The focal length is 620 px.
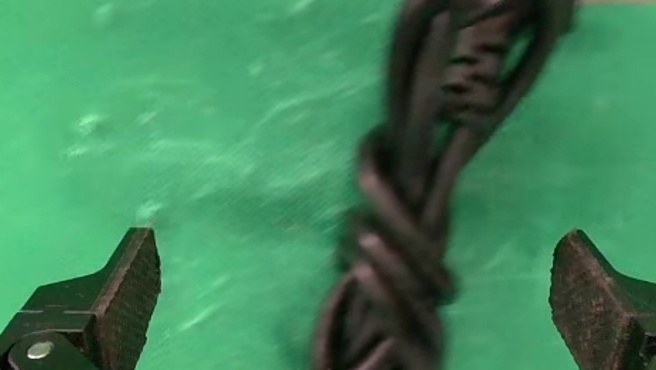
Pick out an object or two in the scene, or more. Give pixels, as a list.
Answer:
- power cord [392, 283]

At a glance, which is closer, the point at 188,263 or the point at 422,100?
the point at 422,100

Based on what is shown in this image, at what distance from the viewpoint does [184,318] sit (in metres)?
0.191

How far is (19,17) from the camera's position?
173 mm

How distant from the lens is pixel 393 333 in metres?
0.154

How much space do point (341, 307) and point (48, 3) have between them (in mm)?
117

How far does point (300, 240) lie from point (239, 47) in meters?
0.059

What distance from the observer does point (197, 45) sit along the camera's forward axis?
0.568 ft

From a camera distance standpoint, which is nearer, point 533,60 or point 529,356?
point 533,60

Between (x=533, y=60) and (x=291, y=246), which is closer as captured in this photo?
(x=533, y=60)

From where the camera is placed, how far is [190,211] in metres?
0.183

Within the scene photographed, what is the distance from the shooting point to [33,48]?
0.174m

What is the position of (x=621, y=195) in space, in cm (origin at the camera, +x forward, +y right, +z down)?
(17.9, 8.5, 0.3)

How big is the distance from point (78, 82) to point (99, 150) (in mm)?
20

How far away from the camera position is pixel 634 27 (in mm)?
171

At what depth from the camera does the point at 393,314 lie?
154 millimetres

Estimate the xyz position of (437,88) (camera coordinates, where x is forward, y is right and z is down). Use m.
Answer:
(0.141, 0.025, -0.022)
